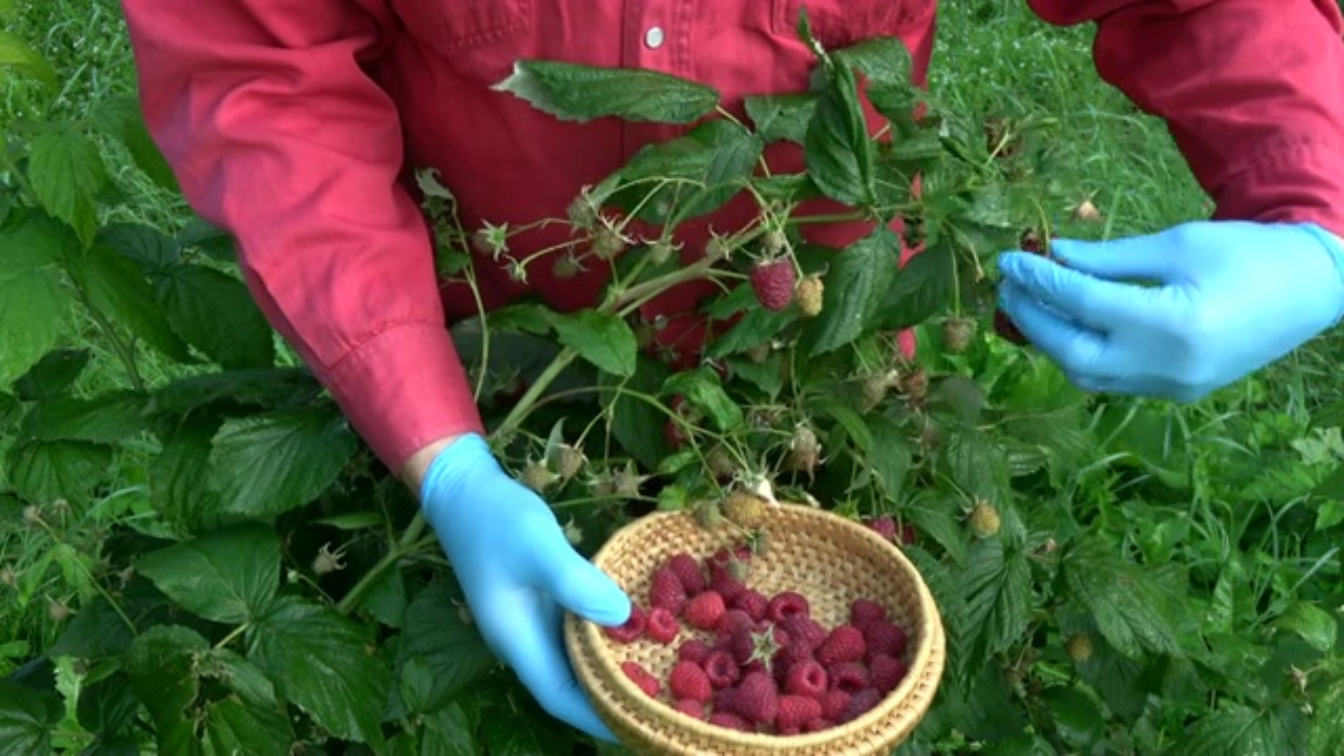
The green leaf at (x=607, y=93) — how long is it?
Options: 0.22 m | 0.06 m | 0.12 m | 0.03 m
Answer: 0.12 m
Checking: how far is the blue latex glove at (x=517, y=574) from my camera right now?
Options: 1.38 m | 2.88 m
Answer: 1.38 m
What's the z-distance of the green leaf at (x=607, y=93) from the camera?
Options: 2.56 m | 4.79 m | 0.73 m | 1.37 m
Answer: 1.37 m
